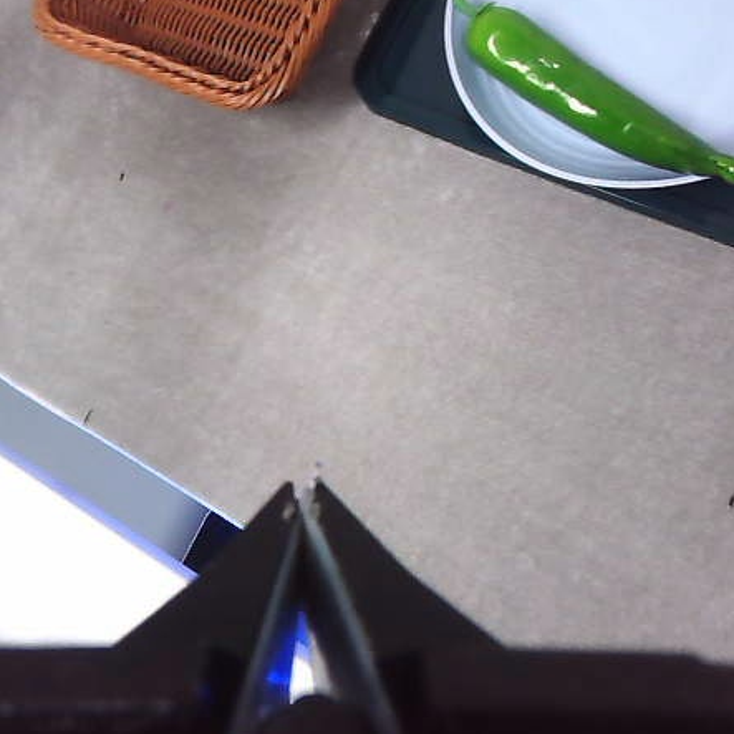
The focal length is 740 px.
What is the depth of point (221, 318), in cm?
44.2
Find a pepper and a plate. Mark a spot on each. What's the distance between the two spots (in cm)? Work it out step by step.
Pepper: at (512, 48), depth ≈ 37.3 cm
Plate: at (714, 40), depth ≈ 36.7 cm
Difference across the image ≈ 9.8 cm
Depth difference = 37.3 − 36.7 = 0.6 cm
Total distance = √(difference across the image² + depth difference²) = √(9.8² + 0.6²) = 9.8 cm
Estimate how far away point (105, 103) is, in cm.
50.7
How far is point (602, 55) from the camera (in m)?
0.387
